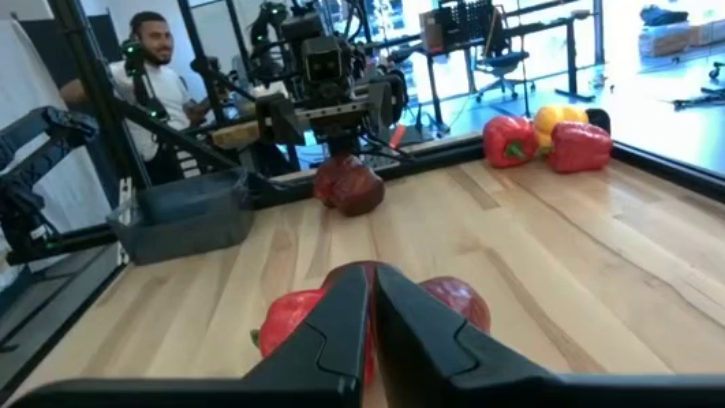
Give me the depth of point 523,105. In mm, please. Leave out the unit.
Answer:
4023
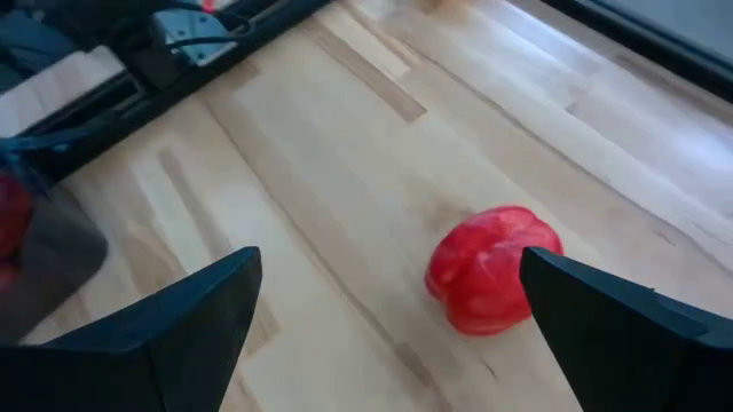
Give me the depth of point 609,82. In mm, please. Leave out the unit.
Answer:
344
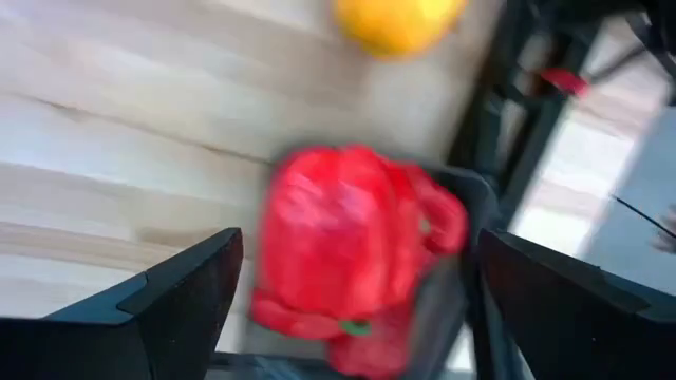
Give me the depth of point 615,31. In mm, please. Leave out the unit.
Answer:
267
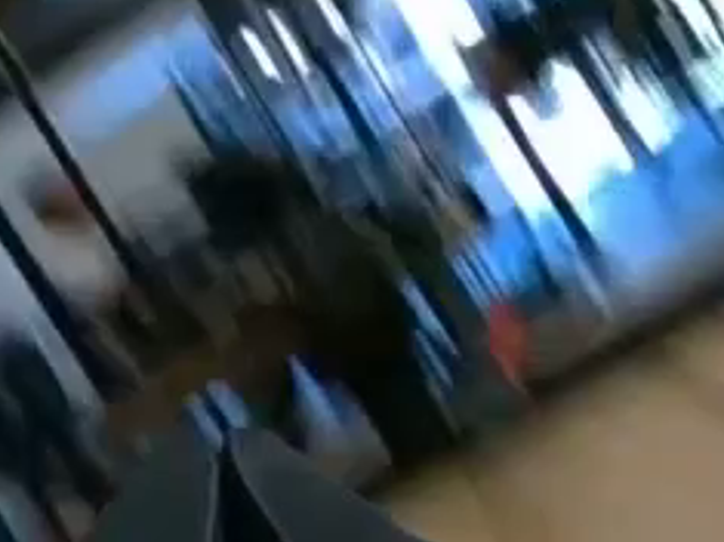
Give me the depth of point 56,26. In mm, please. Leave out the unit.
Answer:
2667
